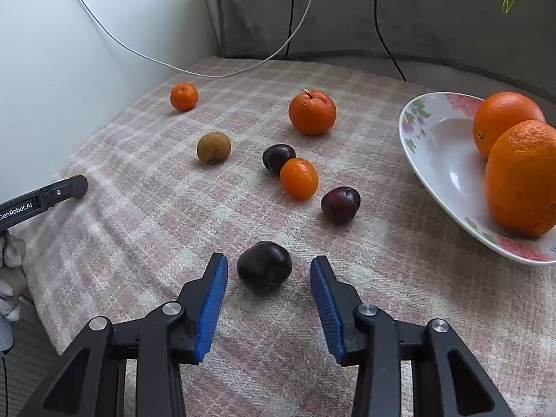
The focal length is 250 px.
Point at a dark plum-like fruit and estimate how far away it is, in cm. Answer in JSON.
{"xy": [340, 204], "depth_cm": 14.0}
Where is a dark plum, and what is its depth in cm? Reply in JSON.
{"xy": [277, 154], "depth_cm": 17.7}
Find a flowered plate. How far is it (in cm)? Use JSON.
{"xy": [435, 123], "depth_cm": 16.9}
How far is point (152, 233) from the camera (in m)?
0.168
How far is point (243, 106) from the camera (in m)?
0.272
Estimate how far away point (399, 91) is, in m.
0.250
